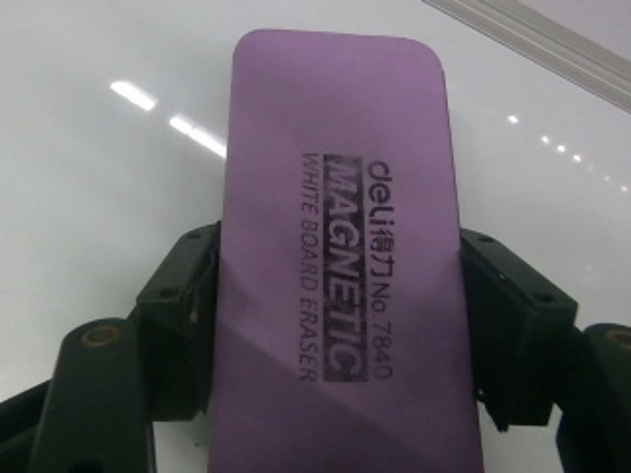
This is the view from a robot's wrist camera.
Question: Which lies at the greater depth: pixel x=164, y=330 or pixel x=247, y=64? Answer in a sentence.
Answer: Between pixel x=247, y=64 and pixel x=164, y=330, the one that lies farther from the camera is pixel x=247, y=64.

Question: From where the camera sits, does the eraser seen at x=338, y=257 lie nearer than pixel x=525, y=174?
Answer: yes

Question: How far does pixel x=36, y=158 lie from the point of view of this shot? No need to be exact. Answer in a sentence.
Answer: Pixel x=36, y=158 is at a depth of 11 centimeters.

